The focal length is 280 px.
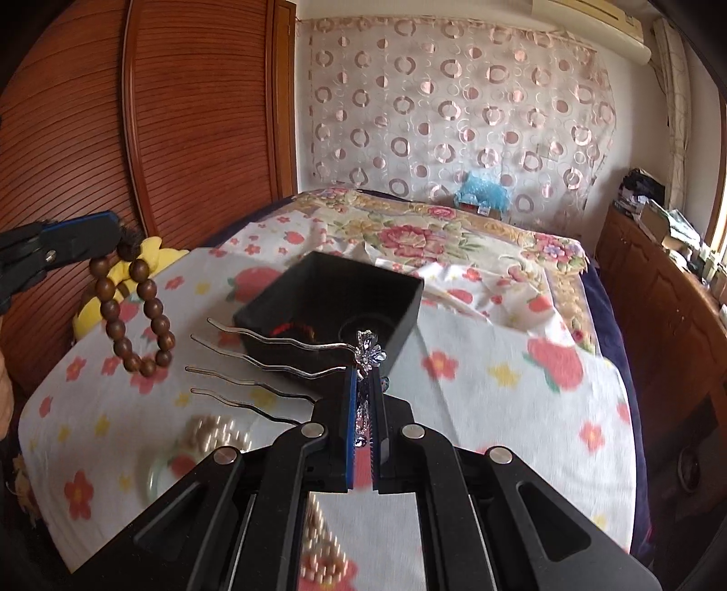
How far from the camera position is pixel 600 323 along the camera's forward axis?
27.01 inches

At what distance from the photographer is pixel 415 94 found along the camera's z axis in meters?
1.483

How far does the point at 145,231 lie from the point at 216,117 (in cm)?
50.7

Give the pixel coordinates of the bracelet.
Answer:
(136,318)

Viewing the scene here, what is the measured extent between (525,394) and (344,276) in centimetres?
21.9

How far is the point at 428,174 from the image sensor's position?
1.823 metres

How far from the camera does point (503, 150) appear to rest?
1511mm

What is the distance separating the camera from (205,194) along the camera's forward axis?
0.895 m

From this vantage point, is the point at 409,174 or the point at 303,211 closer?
the point at 303,211

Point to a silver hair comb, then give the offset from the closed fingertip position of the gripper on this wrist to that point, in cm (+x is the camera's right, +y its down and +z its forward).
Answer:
[255,364], offset (-10.2, 1.8, 11.8)

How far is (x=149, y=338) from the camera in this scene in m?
0.268

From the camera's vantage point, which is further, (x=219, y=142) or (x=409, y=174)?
(x=409, y=174)

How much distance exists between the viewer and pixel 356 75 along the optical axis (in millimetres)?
1510

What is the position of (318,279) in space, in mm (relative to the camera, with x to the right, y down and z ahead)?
(-49, -30, 308)

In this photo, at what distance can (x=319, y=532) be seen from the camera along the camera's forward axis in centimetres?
13.6

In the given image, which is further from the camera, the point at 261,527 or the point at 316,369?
the point at 316,369

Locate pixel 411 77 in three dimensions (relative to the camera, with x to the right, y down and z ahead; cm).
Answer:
(33.5, -155.8, 141.0)

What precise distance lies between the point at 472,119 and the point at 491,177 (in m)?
0.438

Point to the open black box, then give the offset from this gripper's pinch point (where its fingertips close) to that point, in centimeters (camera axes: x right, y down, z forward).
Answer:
(332, 296), offset (-3.4, -4.8, 17.9)

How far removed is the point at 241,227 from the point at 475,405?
1.033 metres
